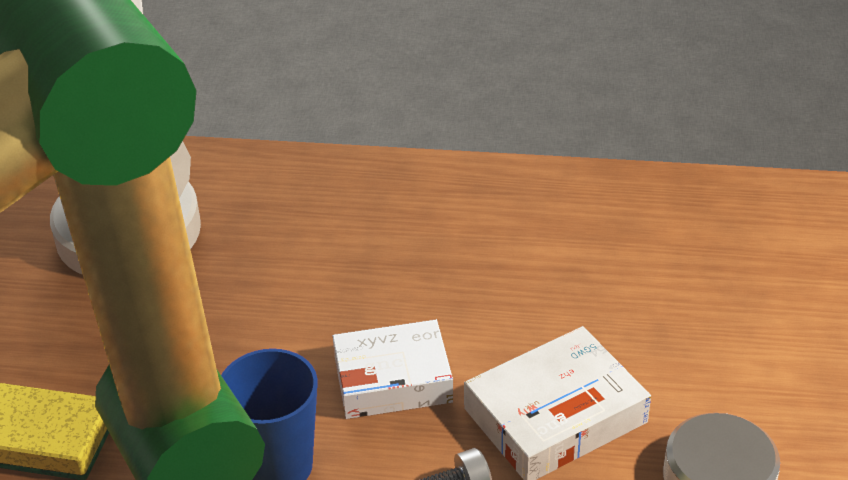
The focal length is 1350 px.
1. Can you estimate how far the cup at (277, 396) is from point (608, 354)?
Roughly 27.1 centimetres
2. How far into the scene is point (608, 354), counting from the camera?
Roughly 110.5 centimetres
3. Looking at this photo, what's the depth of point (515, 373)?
Roughly 109.2 centimetres
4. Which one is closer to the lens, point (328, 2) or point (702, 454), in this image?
Point (702, 454)
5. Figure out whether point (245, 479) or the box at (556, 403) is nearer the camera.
Point (245, 479)
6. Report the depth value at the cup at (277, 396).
Roughly 105.8 centimetres
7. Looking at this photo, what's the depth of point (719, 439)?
Roughly 103.4 centimetres
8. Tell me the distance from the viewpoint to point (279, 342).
Roughly 117.1 centimetres
